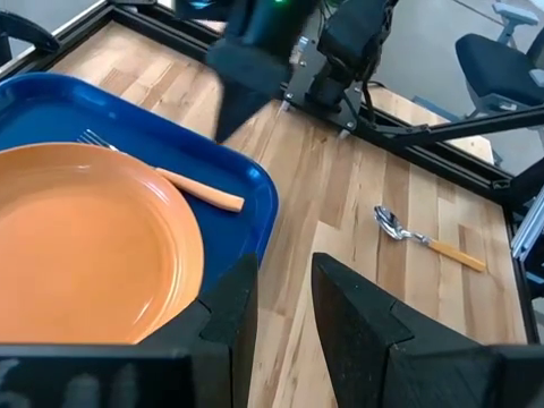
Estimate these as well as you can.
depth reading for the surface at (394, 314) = 7 centimetres
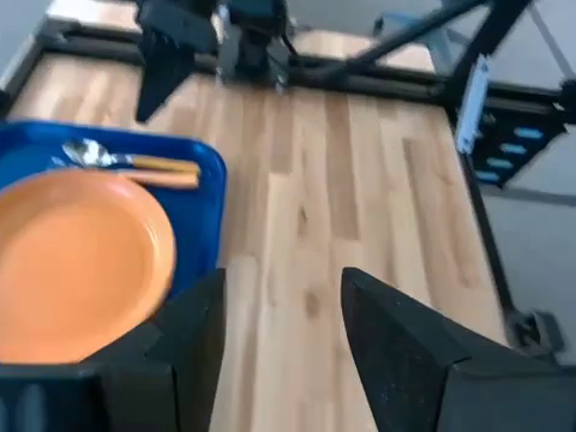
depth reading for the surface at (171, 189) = 55 centimetres
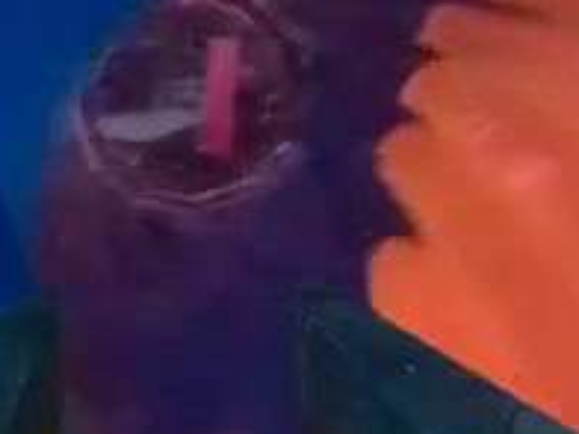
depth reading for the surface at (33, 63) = 26 centimetres
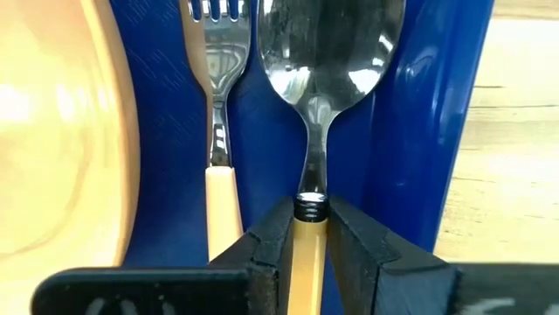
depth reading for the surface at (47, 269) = 13 centimetres
